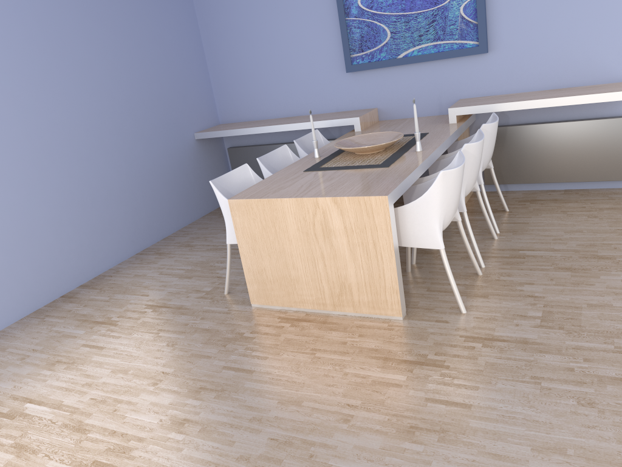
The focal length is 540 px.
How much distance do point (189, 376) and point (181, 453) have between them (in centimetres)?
58

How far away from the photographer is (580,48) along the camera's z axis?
4.13m

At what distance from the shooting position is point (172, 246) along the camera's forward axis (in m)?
4.86

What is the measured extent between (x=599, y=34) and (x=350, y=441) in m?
3.61

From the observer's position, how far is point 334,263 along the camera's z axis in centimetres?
303

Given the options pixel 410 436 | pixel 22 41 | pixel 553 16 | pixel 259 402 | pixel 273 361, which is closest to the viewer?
pixel 410 436

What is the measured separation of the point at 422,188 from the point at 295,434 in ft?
5.53

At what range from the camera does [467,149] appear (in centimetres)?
324

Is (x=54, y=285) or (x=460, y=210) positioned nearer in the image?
(x=460, y=210)

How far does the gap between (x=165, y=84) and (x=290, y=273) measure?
2845 millimetres

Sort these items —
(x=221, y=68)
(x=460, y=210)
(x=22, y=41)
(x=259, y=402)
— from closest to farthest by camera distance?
1. (x=259, y=402)
2. (x=460, y=210)
3. (x=22, y=41)
4. (x=221, y=68)

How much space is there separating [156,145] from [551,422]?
4.10 meters

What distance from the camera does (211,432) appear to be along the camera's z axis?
2.34 m

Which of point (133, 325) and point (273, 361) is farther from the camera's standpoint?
point (133, 325)

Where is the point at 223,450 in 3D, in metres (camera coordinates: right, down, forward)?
(-0.36, 0.89, 2.22)

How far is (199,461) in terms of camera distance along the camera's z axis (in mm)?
2180

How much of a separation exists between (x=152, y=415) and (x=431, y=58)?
3577 mm

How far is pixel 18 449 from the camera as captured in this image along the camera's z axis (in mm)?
2455

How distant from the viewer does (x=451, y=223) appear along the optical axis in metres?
4.24

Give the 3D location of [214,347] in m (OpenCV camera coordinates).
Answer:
(-0.54, 0.64, 3.03)

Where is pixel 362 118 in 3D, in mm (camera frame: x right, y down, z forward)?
(448, -1000, 4706)

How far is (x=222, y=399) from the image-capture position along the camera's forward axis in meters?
2.55

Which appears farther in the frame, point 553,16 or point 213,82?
point 213,82
